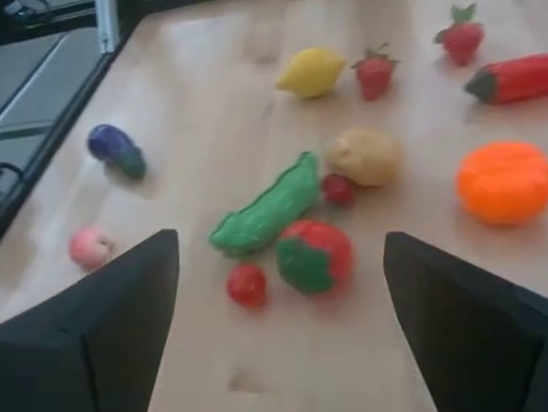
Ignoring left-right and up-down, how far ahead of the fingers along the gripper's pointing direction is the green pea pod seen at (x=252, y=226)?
0.158m
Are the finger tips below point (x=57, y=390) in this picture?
no
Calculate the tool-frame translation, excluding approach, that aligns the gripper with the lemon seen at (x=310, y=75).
right: 0.046m; up: 0.013m
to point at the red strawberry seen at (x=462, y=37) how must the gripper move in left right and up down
right: 0.177m; up: 0.046m
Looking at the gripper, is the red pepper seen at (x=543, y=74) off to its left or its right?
right
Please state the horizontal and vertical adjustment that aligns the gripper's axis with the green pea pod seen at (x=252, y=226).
left: 0.007m; down: 0.070m
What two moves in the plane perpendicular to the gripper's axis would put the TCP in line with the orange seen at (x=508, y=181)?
right: 0.137m; down: 0.027m
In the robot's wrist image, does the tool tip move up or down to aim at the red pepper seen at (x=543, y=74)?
up
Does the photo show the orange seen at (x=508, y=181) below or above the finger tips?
above
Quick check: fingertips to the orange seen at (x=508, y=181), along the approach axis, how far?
0.128m
